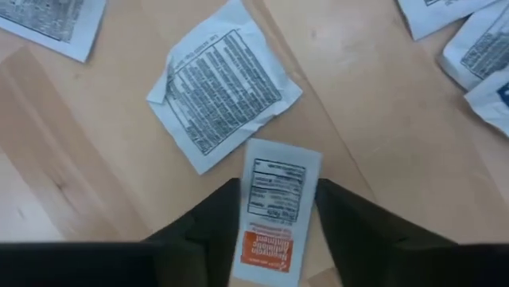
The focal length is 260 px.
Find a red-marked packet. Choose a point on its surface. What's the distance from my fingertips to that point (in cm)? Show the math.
Where the fingertips would meet: pixel (279, 188), depth ≈ 10.9 cm
Red-marked packet: pixel (281, 166), depth ≈ 8.4 cm
Ahead = object depth − fingertip depth = 8.4 − 10.9 = -2.5 cm
Right of the fingertips ≈ -0.2 cm
Down from the fingertips ≈ -1.1 cm
Straight-line distance = √(ahead² + right² + down²) = √((-2.5)² + (-0.2)² + (-1.1)²) = 2.7 cm
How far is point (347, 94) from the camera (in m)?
0.079
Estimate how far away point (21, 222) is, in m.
0.091
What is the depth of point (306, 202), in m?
0.086
